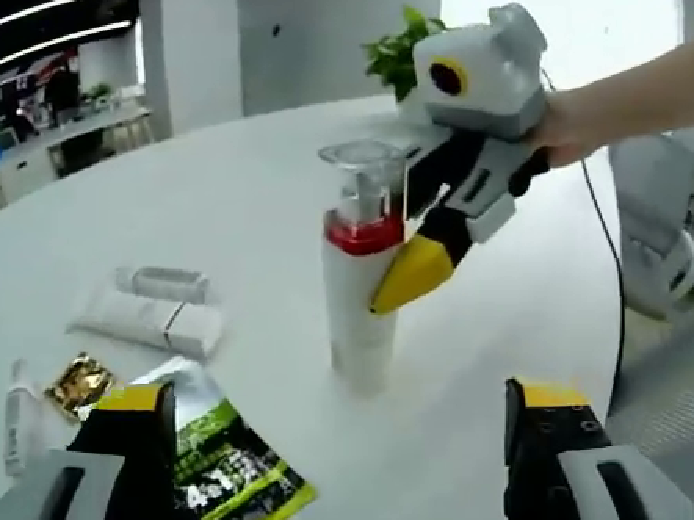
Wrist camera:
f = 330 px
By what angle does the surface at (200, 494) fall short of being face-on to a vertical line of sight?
about 1 deg
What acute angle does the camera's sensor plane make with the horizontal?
about 55 deg
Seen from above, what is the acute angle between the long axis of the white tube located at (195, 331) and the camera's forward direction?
about 86 deg
